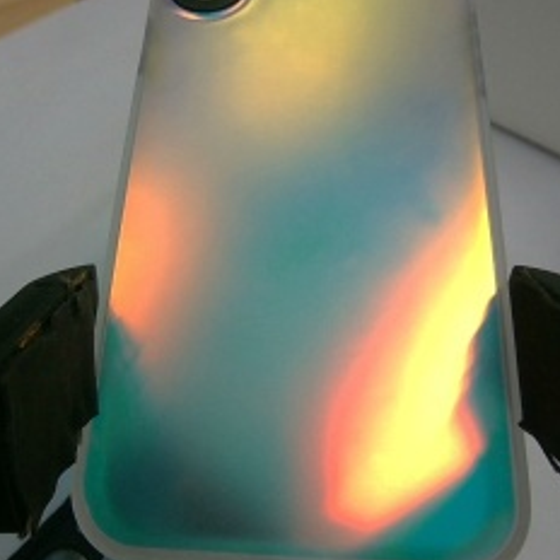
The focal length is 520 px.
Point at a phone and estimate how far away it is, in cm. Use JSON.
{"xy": [302, 442], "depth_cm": 8.3}
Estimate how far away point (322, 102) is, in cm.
10.0
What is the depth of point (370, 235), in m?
0.091
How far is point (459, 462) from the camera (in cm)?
8.1
